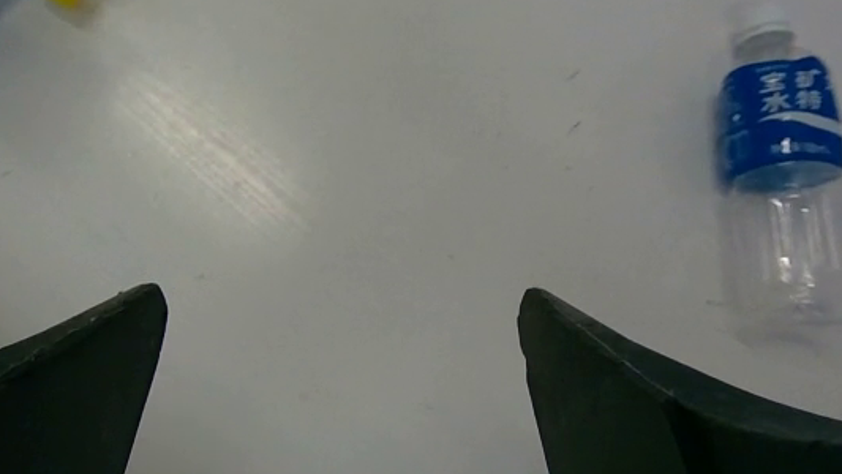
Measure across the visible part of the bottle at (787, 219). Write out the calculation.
Actual size ≈ 22.4 cm
Edges: (775, 6), (795, 337)
Size in the image = √((795 − 775)² + (337 − 6)²) = 332 px
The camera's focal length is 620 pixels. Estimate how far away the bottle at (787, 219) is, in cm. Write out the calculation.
Distance from the camera = focal length × actual size ÷ size in the image = 620 × 22.4 ÷ 332 = 41.8 cm
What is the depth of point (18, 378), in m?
0.090
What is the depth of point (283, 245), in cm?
40.0
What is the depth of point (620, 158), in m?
0.413
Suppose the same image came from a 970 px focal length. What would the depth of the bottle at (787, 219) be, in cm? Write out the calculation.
Distance from the camera = focal length × actual size ÷ size in the image = 970 × 22.4 ÷ 332 = 65.4 cm
